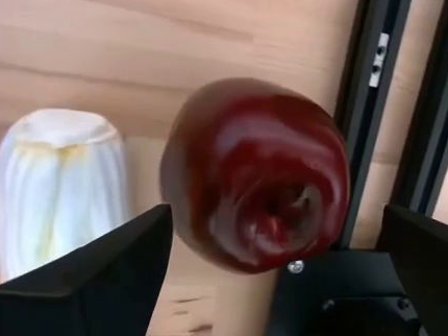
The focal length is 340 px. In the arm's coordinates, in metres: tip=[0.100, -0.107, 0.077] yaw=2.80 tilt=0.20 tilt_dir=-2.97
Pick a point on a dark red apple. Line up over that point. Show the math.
Dark red apple: pixel (255, 173)
Going straight down, the gripper lands at: (278, 205)
Offset right in the image ≈ -0.008 m
Offset up in the image ≈ 0.012 m
Image right, in the arm's axes = (cos(yaw), sin(yaw)) = (cos(2.80), sin(2.80)) = (-0.942, 0.335)
Image up, in the arm's axes = (-sin(yaw), cos(yaw)) = (-0.335, -0.942)
Move = offset right × image right + offset up × image up = -0.008 × (-0.942, 0.335) + 0.012 × (-0.335, -0.942) = (0.004, -0.014) m
Target = tip + move = (0.100, -0.107) + (0.004, -0.014) = (0.104, -0.121) m
Distance to move = √(0.004² + (-0.014)²) = 0.015 m
Lined up already (within 0.02 m)? 0.015 < 0.02, so yes
